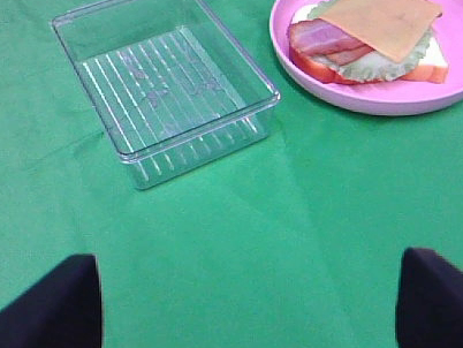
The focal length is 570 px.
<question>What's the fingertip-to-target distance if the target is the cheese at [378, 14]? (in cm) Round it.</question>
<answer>roughly 44 cm</answer>
